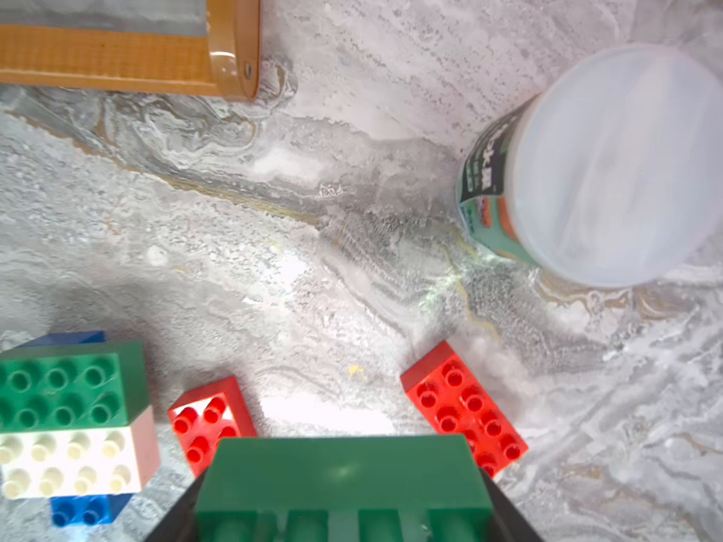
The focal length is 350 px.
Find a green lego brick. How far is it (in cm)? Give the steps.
Pixel: (347, 518)
Edge pixels: (197, 520), (488, 520)
Size in the image = 488 − 197 = 291 px
Real size ≈ 6.0 cm
Distance from the camera = focal length × real size ÷ size in the image = 350 × 6.0 ÷ 291 = 7.2 cm
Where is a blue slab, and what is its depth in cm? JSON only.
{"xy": [73, 509], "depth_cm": 17.7}
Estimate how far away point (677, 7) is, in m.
0.163
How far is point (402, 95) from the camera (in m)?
0.170
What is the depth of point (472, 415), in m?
0.177
